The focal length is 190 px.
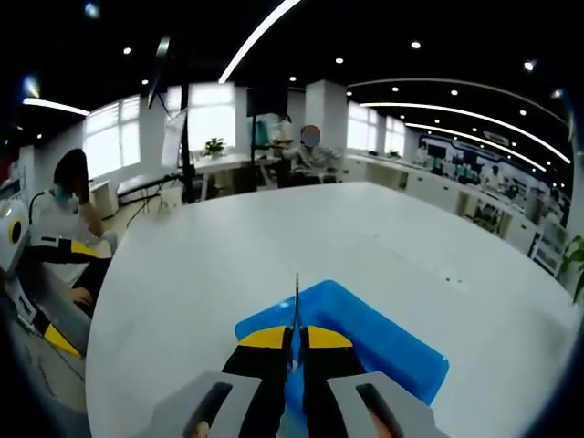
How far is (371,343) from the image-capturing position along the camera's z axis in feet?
0.560

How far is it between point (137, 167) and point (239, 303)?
14.583 feet

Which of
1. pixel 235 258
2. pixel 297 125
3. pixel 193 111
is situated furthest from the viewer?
pixel 297 125

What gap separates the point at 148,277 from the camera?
263 mm

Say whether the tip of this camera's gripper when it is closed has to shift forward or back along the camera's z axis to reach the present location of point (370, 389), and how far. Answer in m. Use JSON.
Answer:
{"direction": "back", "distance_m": 0.080}

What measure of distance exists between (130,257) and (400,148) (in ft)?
22.643

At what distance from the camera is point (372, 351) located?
0.169 m

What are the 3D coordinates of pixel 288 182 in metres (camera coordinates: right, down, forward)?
(-0.061, -0.602, 2.189)

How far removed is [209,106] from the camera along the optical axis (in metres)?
3.193

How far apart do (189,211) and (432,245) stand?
70.1 cm

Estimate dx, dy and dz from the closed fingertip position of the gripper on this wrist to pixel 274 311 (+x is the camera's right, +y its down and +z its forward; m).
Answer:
(-0.023, 0.013, 0.050)

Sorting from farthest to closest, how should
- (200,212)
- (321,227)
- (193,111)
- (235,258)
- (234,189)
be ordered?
(193,111), (234,189), (200,212), (321,227), (235,258)

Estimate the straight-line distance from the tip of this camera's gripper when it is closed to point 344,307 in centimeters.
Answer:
9.1

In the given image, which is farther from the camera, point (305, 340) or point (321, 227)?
point (321, 227)

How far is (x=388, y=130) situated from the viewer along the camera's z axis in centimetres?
513.4

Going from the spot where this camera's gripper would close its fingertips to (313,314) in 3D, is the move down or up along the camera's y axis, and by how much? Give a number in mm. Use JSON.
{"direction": "down", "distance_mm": 34}

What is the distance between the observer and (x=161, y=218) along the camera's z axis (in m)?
0.497

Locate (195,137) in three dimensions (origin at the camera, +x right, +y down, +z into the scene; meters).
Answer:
(-2.083, -2.047, 3.343)

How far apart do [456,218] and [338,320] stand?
2.489 ft

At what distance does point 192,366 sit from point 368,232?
43.9cm

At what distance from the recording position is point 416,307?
22.9 cm

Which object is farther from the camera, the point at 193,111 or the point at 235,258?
the point at 193,111

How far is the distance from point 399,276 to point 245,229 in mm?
341

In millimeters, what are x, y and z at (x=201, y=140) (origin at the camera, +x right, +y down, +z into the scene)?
(-1980, -1983, 3438)

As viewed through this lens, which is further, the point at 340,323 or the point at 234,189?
the point at 234,189

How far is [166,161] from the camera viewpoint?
650 millimetres

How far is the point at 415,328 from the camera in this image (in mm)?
197
